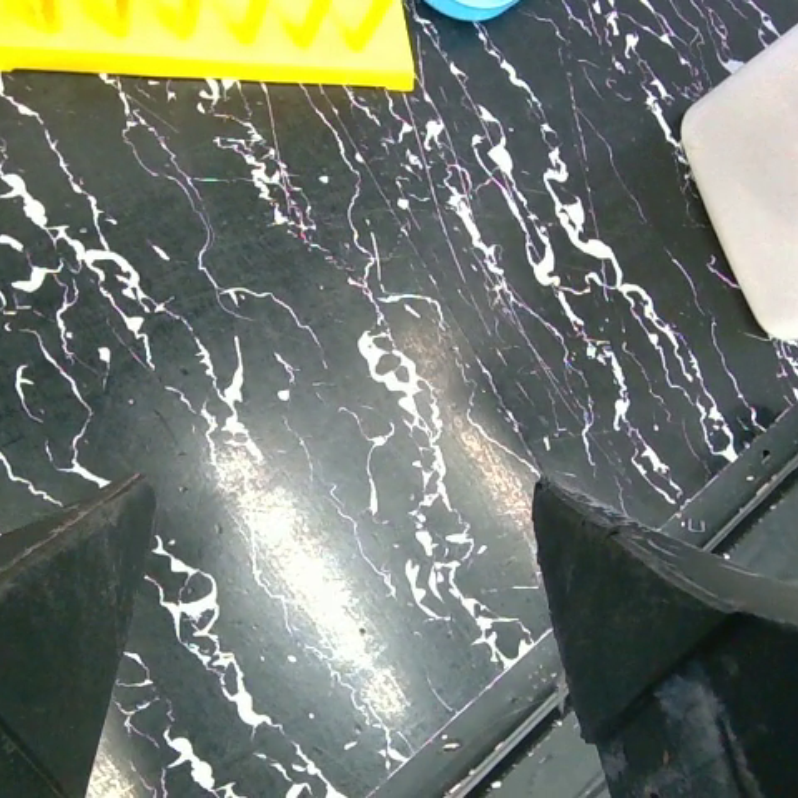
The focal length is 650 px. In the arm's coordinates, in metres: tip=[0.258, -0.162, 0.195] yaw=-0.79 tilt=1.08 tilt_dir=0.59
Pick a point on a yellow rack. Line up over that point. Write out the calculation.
Yellow rack: at (351, 42)
Spot straight below the gripper: (219, 507)
Gap right in the image ≈ 0.058 m
Gap up in the image ≈ 0.260 m
Image right, in the arm's axes = (cos(yaw), sin(yaw)) = (cos(-0.79), sin(-0.79)) = (0.704, -0.710)
Image up, in the arm's axes = (-sin(yaw), cos(yaw)) = (0.710, 0.704)
Move = gap right × image right + gap up × image up = 0.058 × (0.704, -0.710) + 0.260 × (0.710, 0.704) = (0.225, 0.142) m
Target = tip + move = (0.258, -0.162) + (0.225, 0.142) = (0.483, -0.020) m
Length of the move = √(0.225² + 0.142²) = 0.266 m
Lined up to begin with (within 0.02 m)? 0.266 ≥ 0.02, so no
